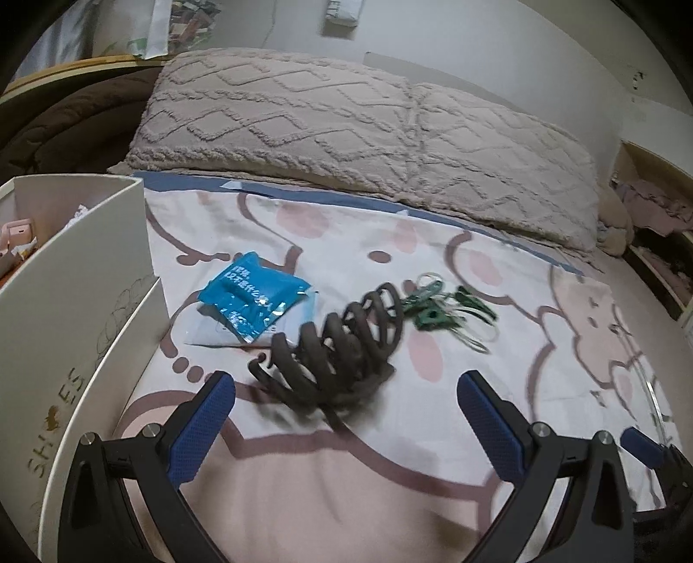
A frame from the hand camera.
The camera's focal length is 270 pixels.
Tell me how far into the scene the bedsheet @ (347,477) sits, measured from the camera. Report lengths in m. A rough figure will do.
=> 0.12 m
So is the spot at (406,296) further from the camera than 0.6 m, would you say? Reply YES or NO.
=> NO
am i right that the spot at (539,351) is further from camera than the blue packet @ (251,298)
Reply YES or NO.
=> YES
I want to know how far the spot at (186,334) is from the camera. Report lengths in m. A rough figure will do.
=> 0.17 m
